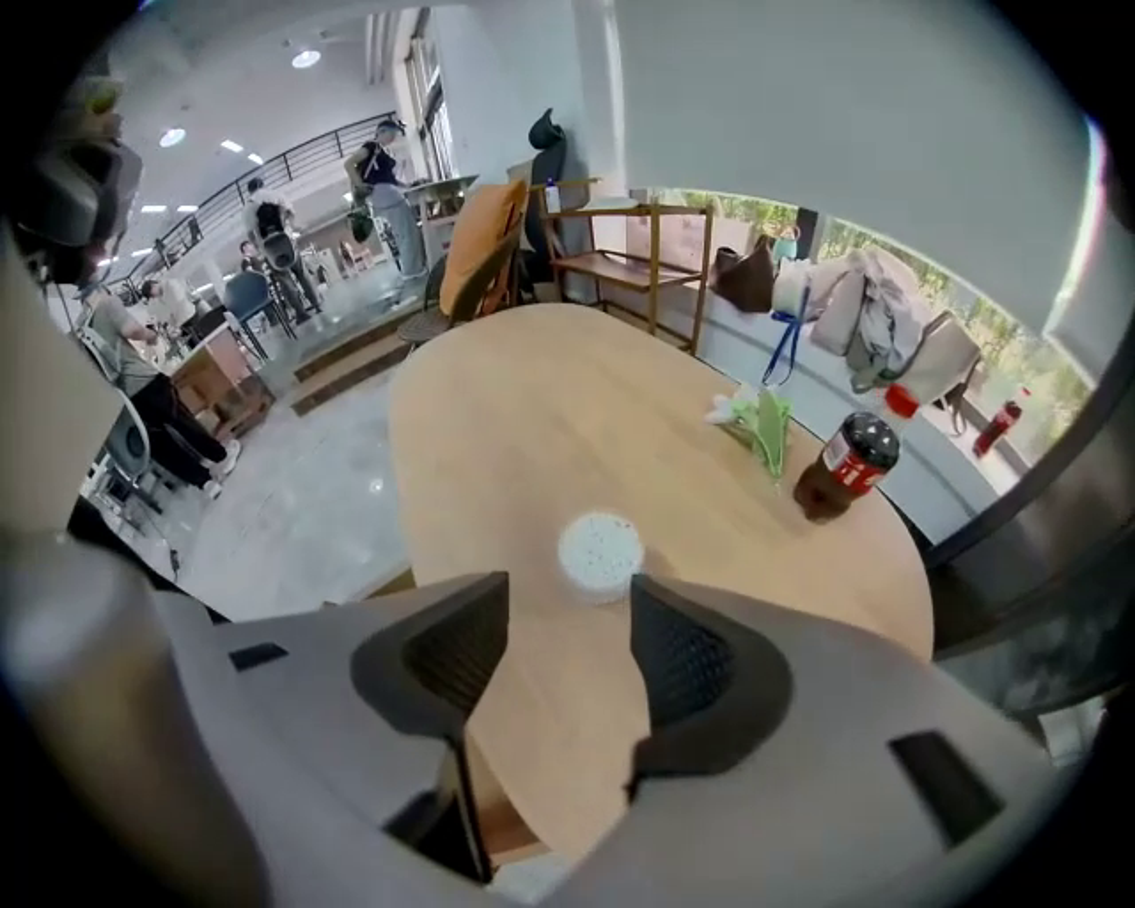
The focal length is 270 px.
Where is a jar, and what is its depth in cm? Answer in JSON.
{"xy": [600, 554], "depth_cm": 17.2}
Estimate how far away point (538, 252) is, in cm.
133.7
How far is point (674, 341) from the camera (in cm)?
100.8
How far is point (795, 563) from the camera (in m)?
0.204
